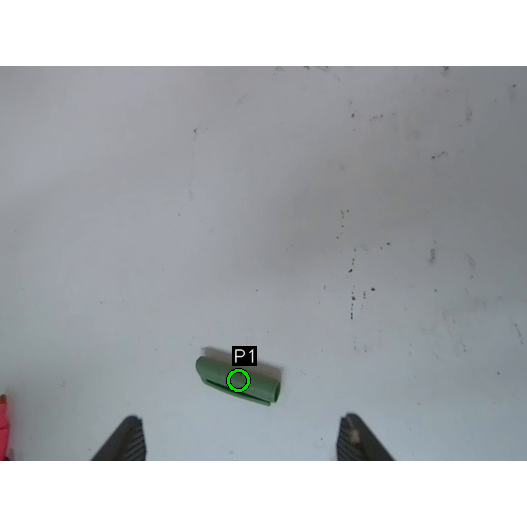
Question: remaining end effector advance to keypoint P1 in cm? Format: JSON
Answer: {"value_cm": 9.4}

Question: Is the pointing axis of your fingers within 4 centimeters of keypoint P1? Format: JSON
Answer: {"value": false}

